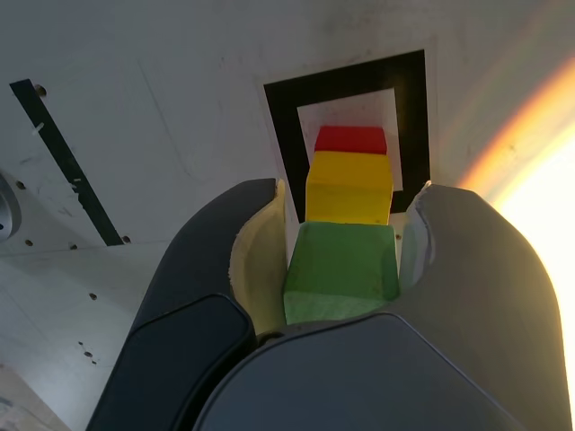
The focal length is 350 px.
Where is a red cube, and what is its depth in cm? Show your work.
Location: (350, 138)
Endpoints: (317, 138), (386, 140)
Span in the image = √((386 - 317)² + (140 - 138)²) = 69 px
True span ≈ 4.1 cm
Depth = focal length × true span / span in the image = 350 × 4.1 / 69 = 20.8 cm
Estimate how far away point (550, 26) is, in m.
0.183
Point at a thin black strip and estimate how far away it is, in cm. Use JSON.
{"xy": [63, 162], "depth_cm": 28.9}
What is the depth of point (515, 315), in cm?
6.2
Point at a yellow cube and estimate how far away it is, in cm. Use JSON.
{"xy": [349, 189], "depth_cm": 17.2}
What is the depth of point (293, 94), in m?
0.225
